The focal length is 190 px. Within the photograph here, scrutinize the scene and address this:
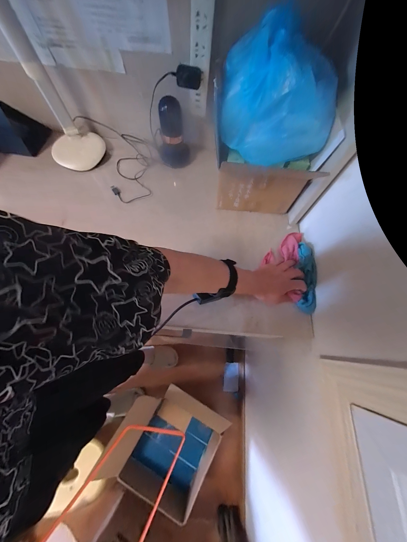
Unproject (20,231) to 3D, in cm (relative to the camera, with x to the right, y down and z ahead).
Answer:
(-12.7, -2.8, 13.5)

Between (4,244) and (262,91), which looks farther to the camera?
(262,91)

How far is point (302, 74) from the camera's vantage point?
265mm

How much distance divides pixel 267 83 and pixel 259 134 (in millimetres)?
69

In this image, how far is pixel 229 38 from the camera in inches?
13.87

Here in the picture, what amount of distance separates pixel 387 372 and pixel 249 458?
3.034 ft

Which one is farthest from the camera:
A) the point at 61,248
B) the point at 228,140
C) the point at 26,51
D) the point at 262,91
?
the point at 26,51

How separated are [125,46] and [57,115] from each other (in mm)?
293

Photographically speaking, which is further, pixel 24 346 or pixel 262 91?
pixel 262 91

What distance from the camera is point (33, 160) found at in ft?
1.885

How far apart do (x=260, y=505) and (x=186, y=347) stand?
0.647 meters

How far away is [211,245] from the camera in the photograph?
505mm

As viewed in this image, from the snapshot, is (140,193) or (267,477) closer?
(140,193)

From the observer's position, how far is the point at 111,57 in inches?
16.93

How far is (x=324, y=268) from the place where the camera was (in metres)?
0.408

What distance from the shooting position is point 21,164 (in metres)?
0.570

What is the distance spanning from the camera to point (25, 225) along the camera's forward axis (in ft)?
0.445

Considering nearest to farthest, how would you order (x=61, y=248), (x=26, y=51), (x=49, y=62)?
(x=61, y=248) < (x=26, y=51) < (x=49, y=62)

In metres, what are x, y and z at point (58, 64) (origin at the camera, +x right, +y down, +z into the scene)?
(-0.363, -0.521, 0.459)

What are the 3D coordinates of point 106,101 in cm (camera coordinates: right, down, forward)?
(-28.6, -50.7, 54.5)

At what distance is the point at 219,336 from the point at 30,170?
1.061 meters

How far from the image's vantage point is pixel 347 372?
0.317m

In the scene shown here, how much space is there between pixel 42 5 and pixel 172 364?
4.164ft
